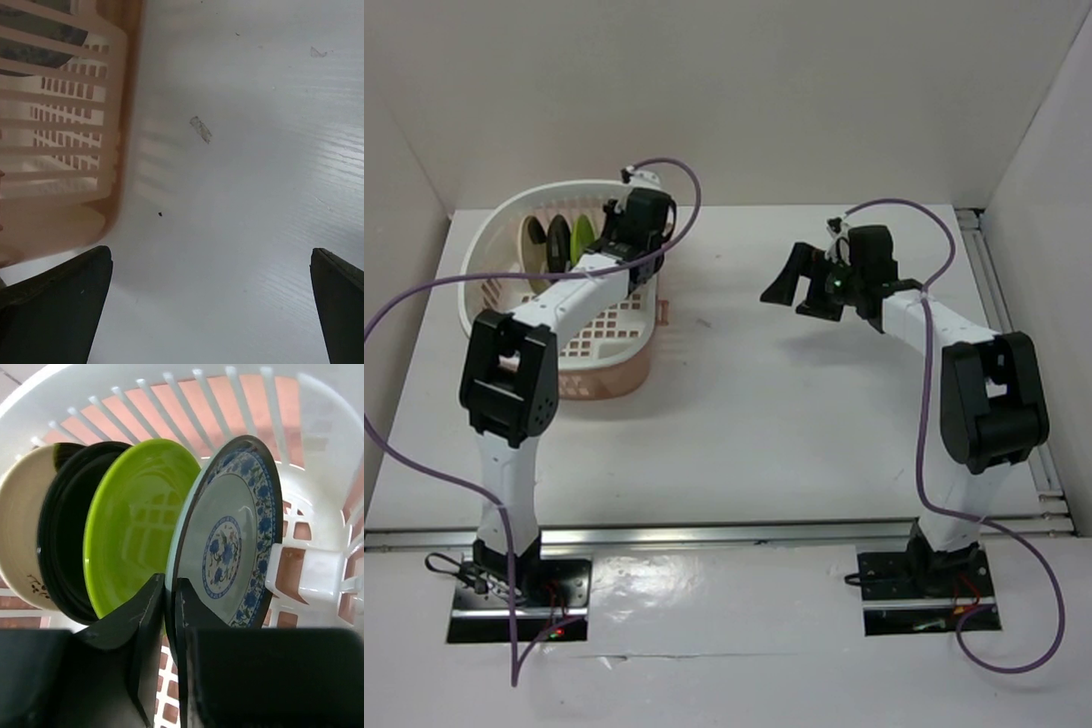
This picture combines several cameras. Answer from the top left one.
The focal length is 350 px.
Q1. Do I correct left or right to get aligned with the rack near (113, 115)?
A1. Should be left.

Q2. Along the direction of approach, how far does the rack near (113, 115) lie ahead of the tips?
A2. 0.213 m.

